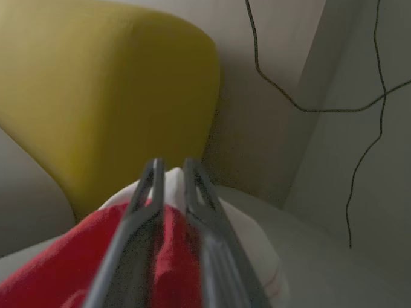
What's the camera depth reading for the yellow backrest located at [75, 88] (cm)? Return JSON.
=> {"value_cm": 52.2}
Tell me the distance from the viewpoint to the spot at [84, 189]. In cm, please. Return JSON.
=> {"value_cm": 55.7}
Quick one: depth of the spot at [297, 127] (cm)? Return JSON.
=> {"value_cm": 68.2}
